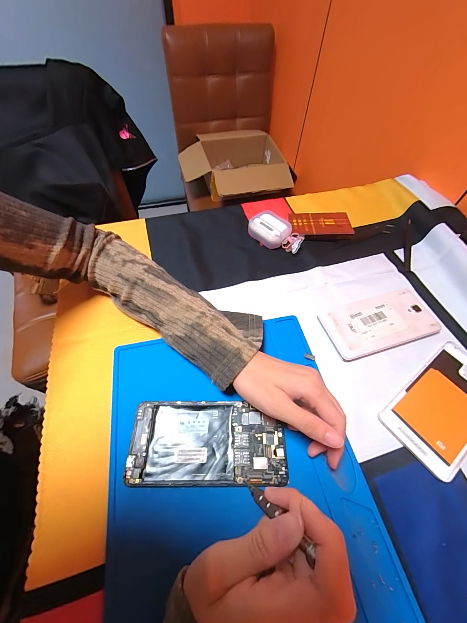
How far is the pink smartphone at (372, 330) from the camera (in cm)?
32.4
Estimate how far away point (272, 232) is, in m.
0.393
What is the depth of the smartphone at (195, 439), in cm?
24.4
